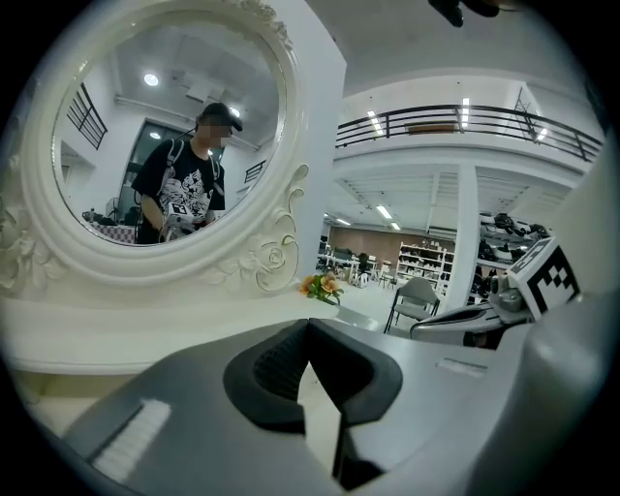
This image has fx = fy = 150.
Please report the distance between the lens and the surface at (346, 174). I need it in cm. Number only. 261.0
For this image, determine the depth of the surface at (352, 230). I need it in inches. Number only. 202.8
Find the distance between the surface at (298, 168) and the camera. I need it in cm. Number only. 30.2
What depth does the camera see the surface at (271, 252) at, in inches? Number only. 11.3
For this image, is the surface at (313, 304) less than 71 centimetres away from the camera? Yes.
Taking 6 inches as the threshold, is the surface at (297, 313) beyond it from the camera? Yes.
